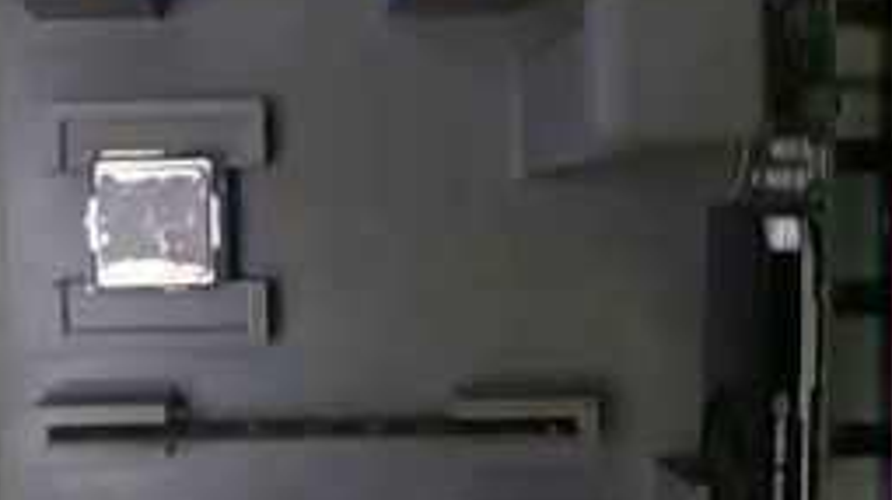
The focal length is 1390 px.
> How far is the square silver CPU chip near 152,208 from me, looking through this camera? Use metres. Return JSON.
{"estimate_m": 0.356}
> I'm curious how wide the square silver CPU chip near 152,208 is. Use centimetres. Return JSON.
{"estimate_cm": 3.3}
